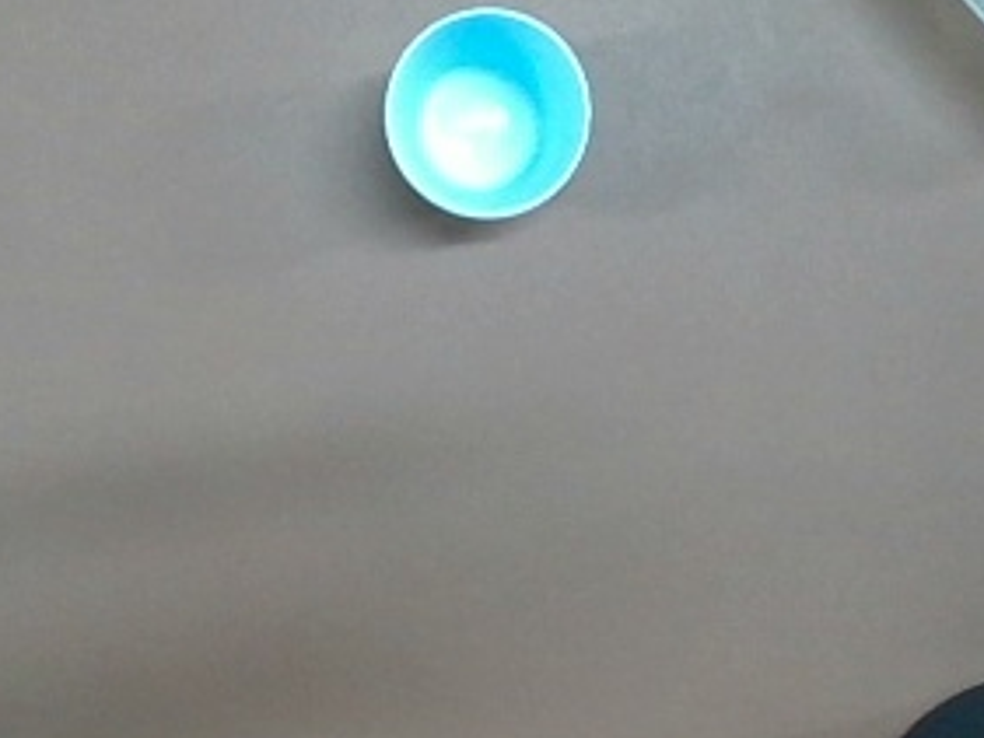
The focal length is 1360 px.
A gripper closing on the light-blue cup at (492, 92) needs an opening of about 8 cm.
